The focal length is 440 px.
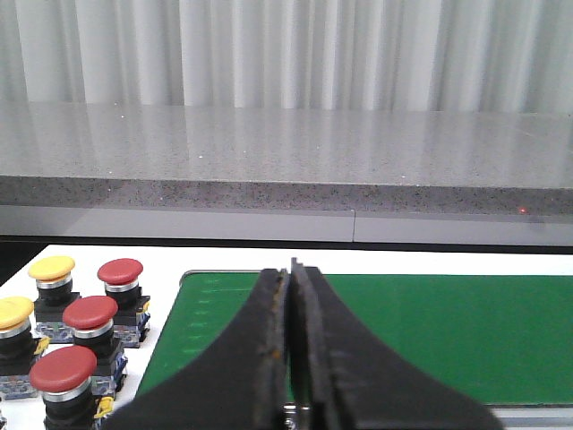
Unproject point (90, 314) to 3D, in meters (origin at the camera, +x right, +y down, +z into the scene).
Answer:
(-0.144, 0.088, 0.325)

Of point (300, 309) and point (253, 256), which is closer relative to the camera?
point (300, 309)

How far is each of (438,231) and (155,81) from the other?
84.9 cm

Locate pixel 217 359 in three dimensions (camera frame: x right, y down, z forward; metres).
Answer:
(-0.011, 0.027, 0.072)

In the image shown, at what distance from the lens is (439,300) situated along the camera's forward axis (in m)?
0.361

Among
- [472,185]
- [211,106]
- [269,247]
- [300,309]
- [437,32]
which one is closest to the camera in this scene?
[300,309]

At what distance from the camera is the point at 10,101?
1.128 metres

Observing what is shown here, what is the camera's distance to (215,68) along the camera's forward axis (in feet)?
3.640

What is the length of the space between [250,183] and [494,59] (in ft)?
2.655

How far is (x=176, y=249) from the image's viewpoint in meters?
0.586

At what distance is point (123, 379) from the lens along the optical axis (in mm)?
359

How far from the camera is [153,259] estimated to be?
558 mm

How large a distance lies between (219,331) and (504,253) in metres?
0.437

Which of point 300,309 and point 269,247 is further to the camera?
point 269,247

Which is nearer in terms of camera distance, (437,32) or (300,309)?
(300,309)

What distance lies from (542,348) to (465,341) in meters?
0.051

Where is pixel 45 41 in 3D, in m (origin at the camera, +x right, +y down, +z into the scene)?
(-0.592, -0.375, 1.083)

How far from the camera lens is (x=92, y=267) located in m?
0.539

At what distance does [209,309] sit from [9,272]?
1.220 feet

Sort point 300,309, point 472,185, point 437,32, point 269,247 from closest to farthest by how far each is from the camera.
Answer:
point 300,309 < point 472,185 < point 269,247 < point 437,32

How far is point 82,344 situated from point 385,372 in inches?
12.53

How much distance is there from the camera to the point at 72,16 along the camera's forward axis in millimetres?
1067

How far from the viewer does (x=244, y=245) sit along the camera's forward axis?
603mm
